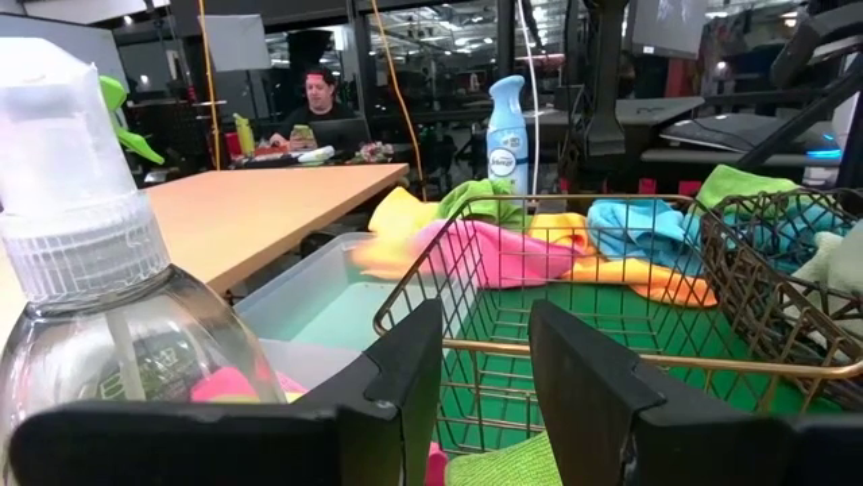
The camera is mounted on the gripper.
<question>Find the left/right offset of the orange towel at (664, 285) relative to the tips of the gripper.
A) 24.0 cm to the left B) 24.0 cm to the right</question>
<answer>B) 24.0 cm to the right</answer>
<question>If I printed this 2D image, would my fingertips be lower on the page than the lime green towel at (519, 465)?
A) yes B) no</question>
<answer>B) no</answer>
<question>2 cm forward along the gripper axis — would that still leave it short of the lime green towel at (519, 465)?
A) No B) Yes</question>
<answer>B) Yes</answer>
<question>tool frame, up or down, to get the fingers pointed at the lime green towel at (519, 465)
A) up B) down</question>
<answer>B) down</answer>
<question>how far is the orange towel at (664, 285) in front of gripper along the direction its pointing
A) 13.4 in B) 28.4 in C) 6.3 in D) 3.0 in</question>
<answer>A) 13.4 in</answer>
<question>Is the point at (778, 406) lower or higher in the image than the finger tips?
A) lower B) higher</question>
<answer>A) lower</answer>
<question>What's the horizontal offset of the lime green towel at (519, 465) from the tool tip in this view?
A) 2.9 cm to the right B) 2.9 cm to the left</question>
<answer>A) 2.9 cm to the right</answer>
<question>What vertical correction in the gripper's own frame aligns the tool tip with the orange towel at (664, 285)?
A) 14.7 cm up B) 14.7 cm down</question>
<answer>B) 14.7 cm down</answer>
